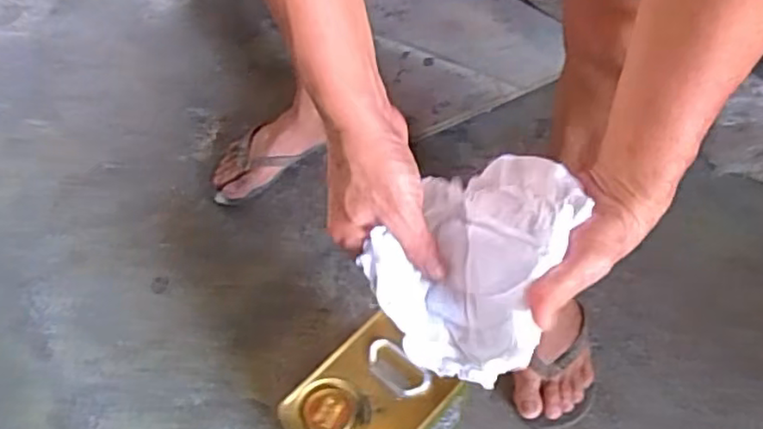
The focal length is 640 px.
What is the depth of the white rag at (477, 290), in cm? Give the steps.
Endpoints: (524, 154), (435, 374)
True span: about 16.4 cm
Apparent span = sqrt((524 - 435)^2 + (374 - 154)^2) = 237 px
Distance from the camera = focal length * true span / apparent span = 640 * 16.4 / 237 = 44.3 cm
